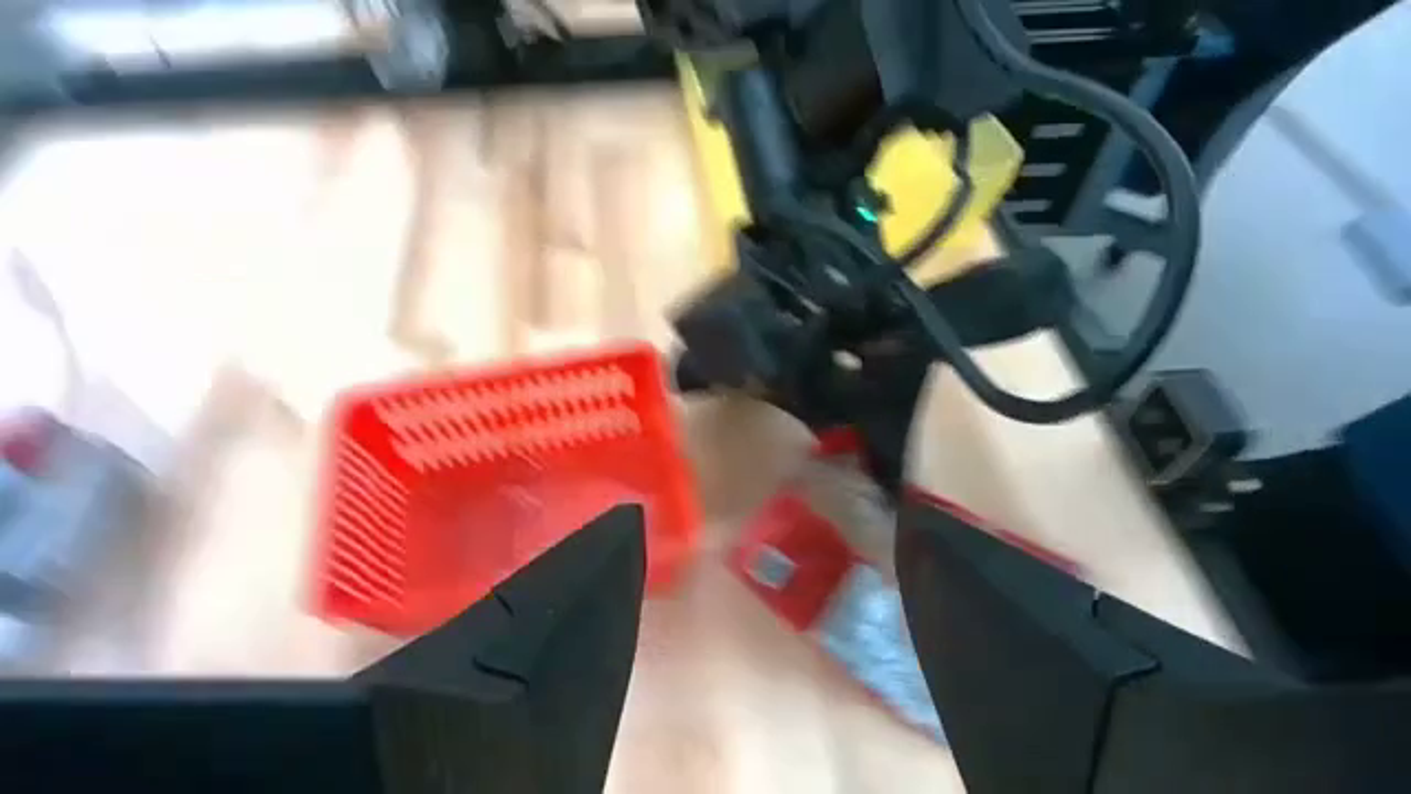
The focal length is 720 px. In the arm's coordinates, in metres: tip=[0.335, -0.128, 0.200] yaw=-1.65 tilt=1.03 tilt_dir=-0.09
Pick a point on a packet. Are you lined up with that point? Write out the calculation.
Packet: pixel (827, 585)
Where the gripper would land if lowered vertically: below the image
Offset right in the image ≈ 0.041 m
Offset up in the image ≈ 0.080 m
Image right, in the arm's axes = (cos(yaw), sin(yaw)) = (cos(-1.65), sin(-1.65)) = (-0.079, -0.997)
Image up, in the arm's axes = (-sin(yaw), cos(yaw)) = (0.997, -0.079)
Move = offset right * image right + offset up * image up = 0.041 * (-0.079, -0.997) + 0.080 * (0.997, -0.079) = (0.077, -0.047) m
New position = tip + move = (0.335, -0.128) + (0.077, -0.047) = (0.412, -0.175) m
Distance to move = sqrt(0.077^2 + (-0.047)^2) = 0.090 m
Lined up (within 0.02 m)? 0.090 >= 0.02, so no
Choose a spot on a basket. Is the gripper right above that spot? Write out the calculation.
Basket: pixel (497, 477)
Where the gripper would land if lowered vertically: below the image
Offset right in the image ≈ -0.120 m
Offset up in the image ≈ 0.147 m
Image right, in the arm's axes = (cos(yaw), sin(yaw)) = (cos(-1.65), sin(-1.65)) = (-0.079, -0.997)
Image up, in the arm's axes = (-sin(yaw), cos(yaw)) = (0.997, -0.079)
Move = offset right * image right + offset up * image up = -0.120 * (-0.079, -0.997) + 0.147 * (0.997, -0.079) = (0.156, 0.108) m
New position = tip + move = (0.335, -0.128) + (0.156, 0.108) = (0.491, -0.020) m
Distance to move = sqrt(0.156^2 + 0.108^2) = 0.190 m
Lined up (within 0.02 m)? 0.190 >= 0.02, so no
